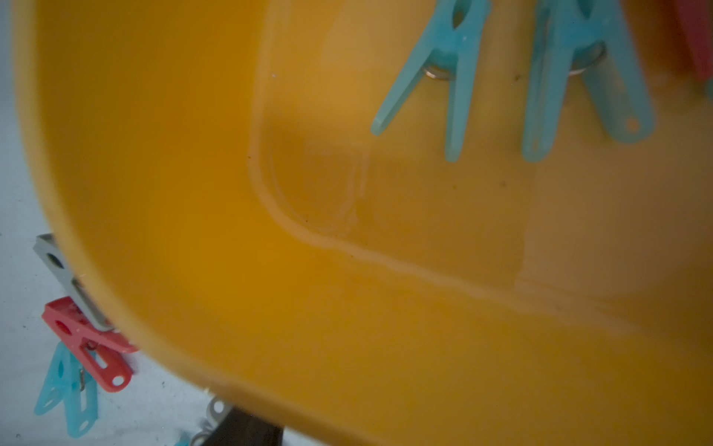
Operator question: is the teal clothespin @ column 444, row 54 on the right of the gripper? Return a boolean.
True
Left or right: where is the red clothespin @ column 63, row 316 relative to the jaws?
left
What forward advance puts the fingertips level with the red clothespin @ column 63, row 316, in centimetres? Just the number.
3.2
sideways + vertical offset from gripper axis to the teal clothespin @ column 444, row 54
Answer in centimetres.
3.2 right, 9.8 up
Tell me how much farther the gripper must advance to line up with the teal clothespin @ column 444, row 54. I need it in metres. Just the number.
0.039
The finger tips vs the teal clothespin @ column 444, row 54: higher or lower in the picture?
Lower
